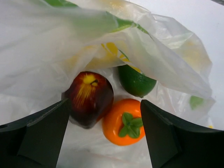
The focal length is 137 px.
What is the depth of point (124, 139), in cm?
22.5
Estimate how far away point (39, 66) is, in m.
0.213
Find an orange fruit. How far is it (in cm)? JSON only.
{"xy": [124, 122], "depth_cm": 21.9}
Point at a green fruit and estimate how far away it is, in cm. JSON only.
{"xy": [136, 81], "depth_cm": 21.4}
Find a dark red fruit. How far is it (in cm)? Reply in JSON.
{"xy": [90, 98], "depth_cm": 16.9}
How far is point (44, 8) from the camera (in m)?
0.201
